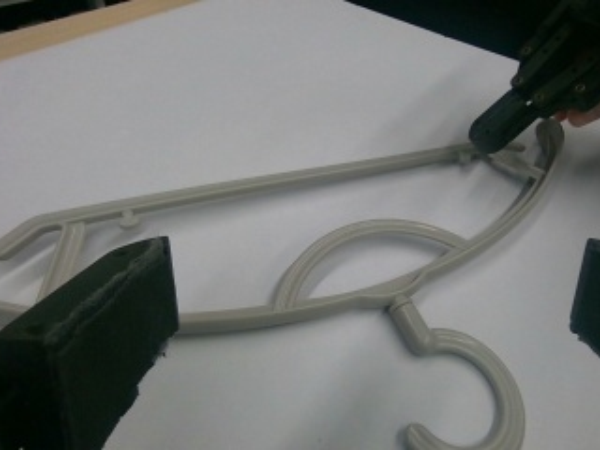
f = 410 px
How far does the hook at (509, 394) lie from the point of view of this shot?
0.185 m

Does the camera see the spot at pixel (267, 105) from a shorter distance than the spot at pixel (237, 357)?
no

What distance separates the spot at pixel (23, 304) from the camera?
0.207 m

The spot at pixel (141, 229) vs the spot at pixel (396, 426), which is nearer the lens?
the spot at pixel (396, 426)

